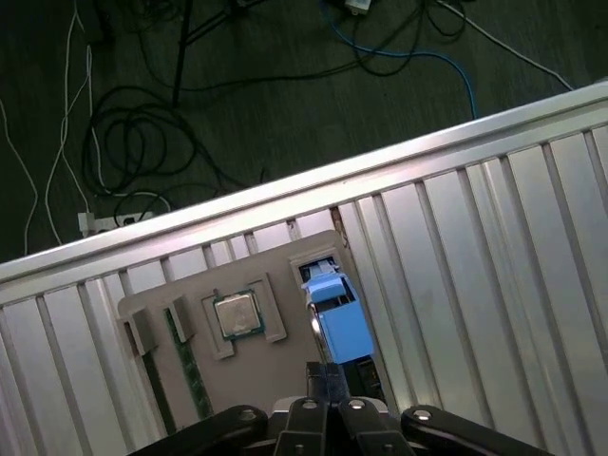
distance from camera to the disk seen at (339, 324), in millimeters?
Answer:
Looks like 178 millimeters.
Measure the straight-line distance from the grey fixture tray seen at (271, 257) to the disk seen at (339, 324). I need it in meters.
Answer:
Close to 0.161 meters.
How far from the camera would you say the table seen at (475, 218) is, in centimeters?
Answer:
Maybe 33.8 centimeters.
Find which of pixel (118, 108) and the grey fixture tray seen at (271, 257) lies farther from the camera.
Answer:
Pixel (118, 108), by depth.
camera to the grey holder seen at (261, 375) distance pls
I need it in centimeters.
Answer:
About 33.0 centimeters from the camera.
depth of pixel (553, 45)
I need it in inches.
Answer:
46.3 inches or so.
